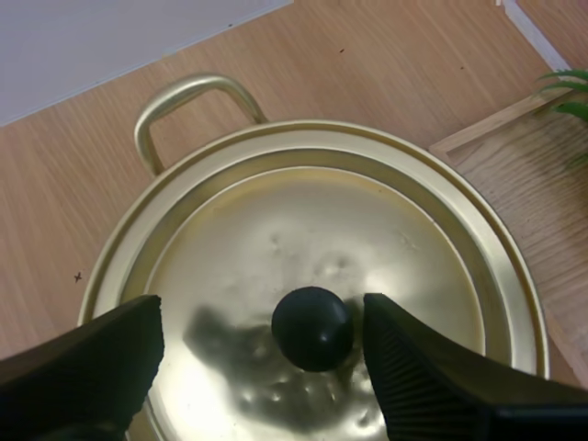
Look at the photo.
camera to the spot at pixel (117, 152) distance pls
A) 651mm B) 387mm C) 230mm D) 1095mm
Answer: C
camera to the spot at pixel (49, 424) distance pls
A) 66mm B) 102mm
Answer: A
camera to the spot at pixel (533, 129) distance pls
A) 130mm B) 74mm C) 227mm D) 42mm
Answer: C
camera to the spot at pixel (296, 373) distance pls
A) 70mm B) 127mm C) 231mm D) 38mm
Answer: B
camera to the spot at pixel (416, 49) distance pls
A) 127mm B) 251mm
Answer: B
